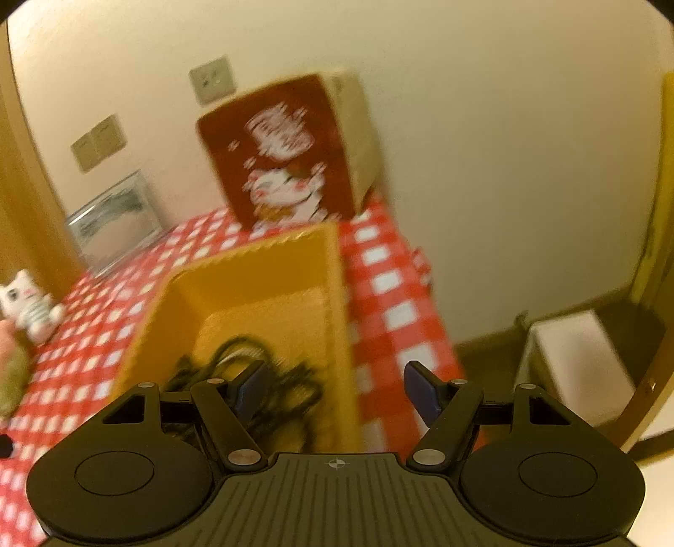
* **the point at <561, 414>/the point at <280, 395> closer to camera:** point at <561, 414>
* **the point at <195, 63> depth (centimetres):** 47.1
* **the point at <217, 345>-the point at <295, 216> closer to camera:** point at <217, 345>
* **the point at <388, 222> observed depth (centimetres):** 42.3
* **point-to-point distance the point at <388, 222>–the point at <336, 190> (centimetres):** 8.7
